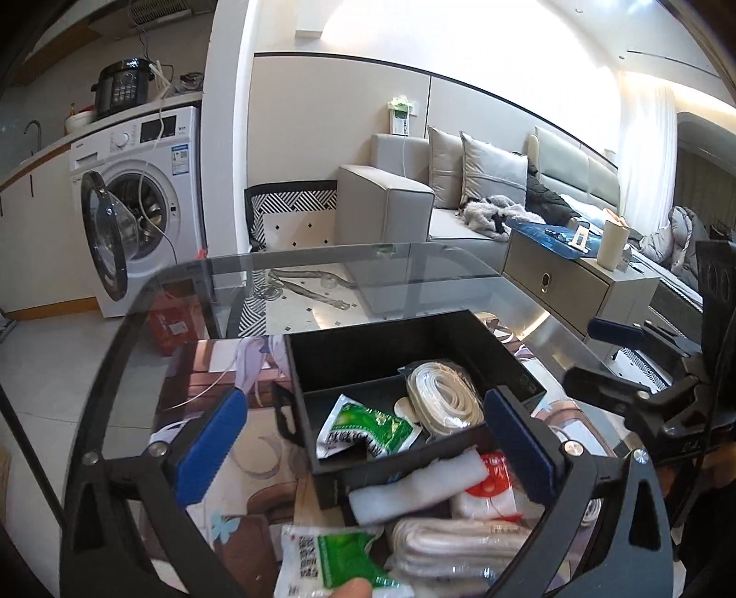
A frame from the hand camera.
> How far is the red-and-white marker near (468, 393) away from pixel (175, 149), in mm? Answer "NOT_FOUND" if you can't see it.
NOT_FOUND
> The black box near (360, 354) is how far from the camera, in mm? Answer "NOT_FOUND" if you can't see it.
248
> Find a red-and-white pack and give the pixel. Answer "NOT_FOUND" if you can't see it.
(497, 491)
